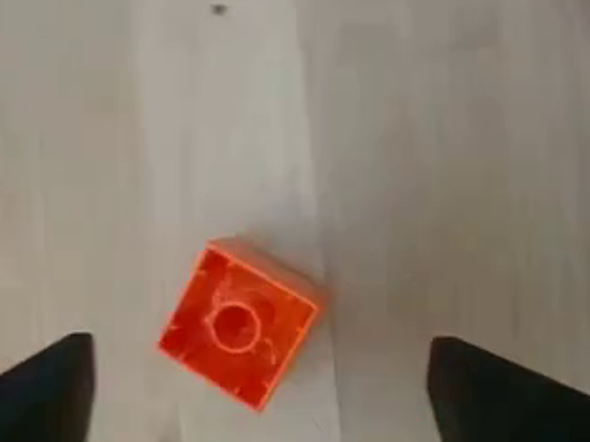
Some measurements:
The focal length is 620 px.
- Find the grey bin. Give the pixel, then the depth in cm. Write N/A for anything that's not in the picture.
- N/A
